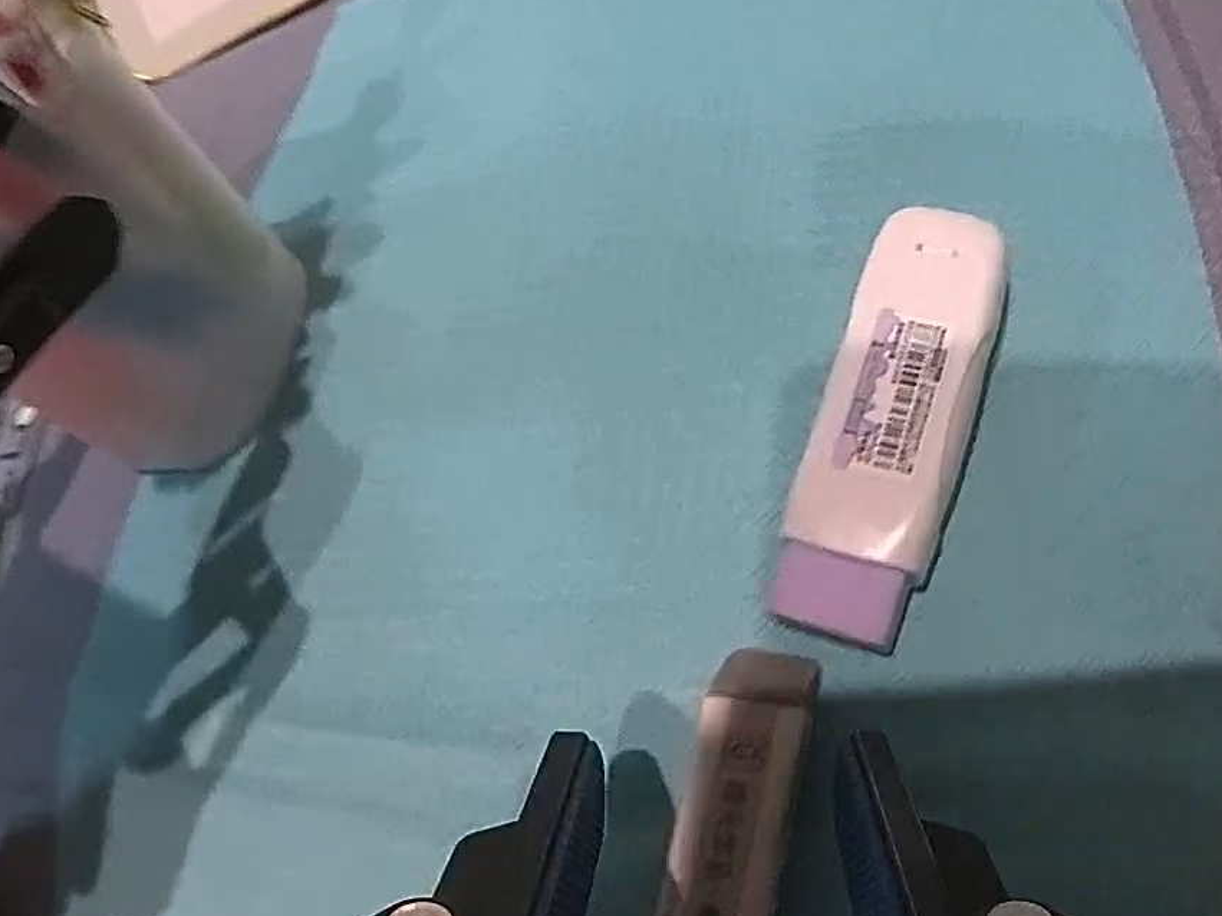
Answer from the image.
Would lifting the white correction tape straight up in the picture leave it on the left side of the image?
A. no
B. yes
A. no
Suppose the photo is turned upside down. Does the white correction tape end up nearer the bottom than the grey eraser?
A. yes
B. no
A. yes
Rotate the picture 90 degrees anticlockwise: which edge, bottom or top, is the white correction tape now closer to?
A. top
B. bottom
A. top
